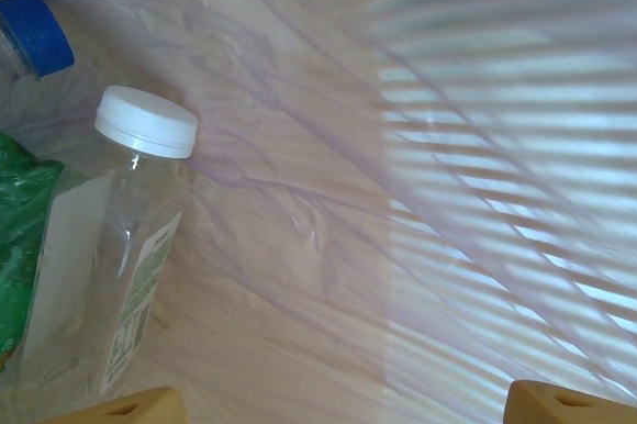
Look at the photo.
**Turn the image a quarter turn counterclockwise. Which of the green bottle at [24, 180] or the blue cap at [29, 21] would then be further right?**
the green bottle

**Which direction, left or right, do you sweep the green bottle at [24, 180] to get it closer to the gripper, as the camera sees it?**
right

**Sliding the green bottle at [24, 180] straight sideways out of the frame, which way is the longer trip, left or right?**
right

